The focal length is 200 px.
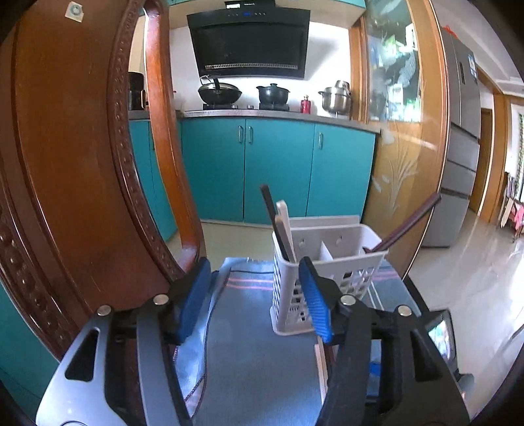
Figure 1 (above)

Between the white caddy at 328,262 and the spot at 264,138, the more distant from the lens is the spot at 264,138.
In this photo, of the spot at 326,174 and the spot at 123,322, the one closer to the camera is the spot at 123,322.
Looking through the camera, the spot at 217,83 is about 110 centimetres away.
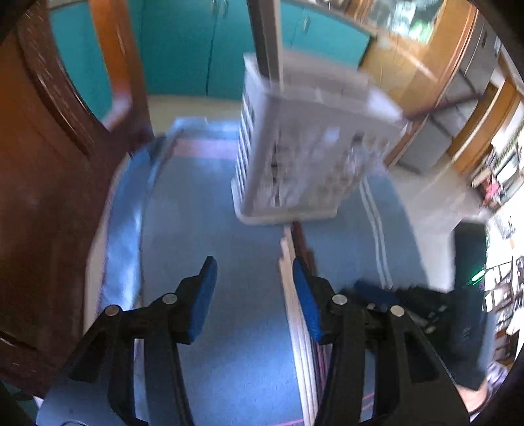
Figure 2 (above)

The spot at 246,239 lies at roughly 22 centimetres from the camera.
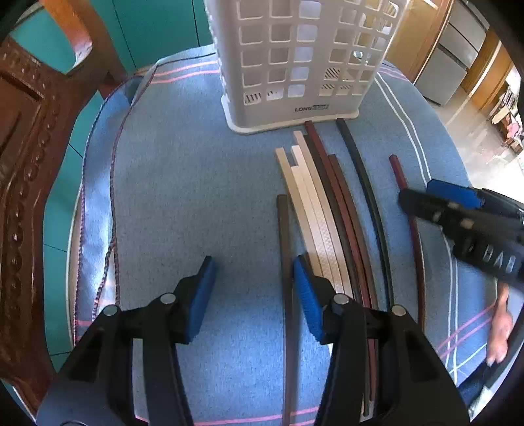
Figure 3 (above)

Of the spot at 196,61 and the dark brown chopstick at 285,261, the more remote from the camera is the spot at 196,61.
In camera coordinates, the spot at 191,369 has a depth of 12 centimetres.
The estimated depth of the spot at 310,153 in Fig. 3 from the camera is 19 centimetres.
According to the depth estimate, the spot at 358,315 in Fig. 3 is 6 centimetres from the camera.
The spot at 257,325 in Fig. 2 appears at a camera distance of 17 centimetres.
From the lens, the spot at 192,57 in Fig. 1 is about 139 centimetres away.
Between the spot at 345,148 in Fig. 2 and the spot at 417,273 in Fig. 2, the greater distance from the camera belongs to the spot at 417,273 in Fig. 2.
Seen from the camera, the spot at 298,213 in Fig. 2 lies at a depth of 24 centimetres.
